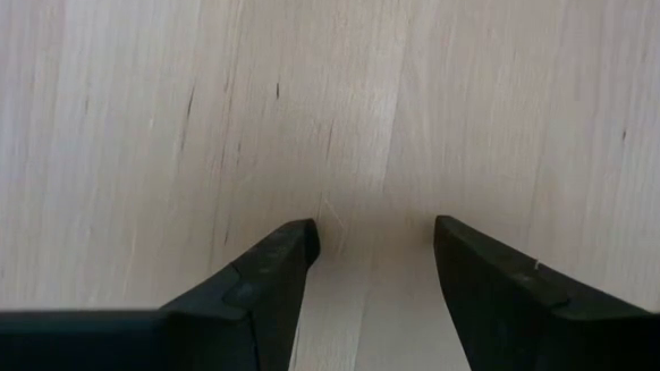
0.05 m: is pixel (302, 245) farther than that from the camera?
Yes.
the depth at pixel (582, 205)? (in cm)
11.2 cm.
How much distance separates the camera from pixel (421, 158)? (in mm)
108 mm.
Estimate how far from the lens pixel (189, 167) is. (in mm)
105 mm.
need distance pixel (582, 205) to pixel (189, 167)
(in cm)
11.8 cm.
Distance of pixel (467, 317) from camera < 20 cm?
Yes.
